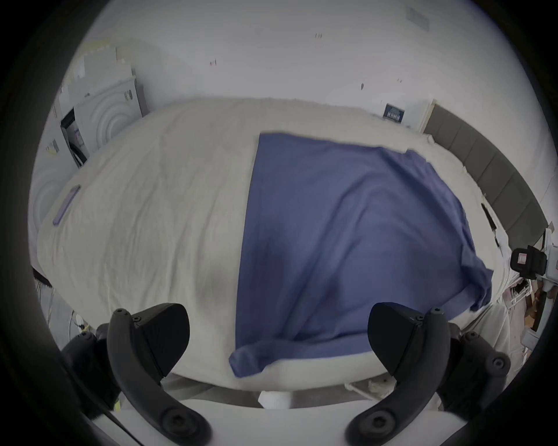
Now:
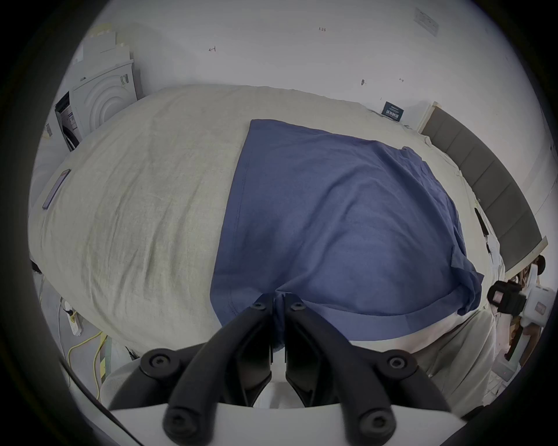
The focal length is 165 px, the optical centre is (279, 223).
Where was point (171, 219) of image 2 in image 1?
[190, 235]
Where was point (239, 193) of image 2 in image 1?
[256, 208]
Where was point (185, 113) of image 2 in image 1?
[192, 128]
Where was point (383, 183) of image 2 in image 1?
[391, 188]
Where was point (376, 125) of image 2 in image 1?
[380, 129]
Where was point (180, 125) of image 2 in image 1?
[189, 140]
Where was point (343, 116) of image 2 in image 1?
[347, 123]
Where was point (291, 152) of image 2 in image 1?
[302, 163]
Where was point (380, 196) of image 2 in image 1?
[390, 201]
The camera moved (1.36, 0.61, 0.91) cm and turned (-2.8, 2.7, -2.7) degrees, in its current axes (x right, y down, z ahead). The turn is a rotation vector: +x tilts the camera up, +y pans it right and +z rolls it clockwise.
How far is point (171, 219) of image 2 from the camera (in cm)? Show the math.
In image 1: (190, 235)
Lens distortion: too large to triangulate
Depth by eye ~ 19.5 cm
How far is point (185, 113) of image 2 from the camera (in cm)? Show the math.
In image 1: (192, 128)
Lens distortion: too large to triangulate
Depth by eye ~ 39.0 cm
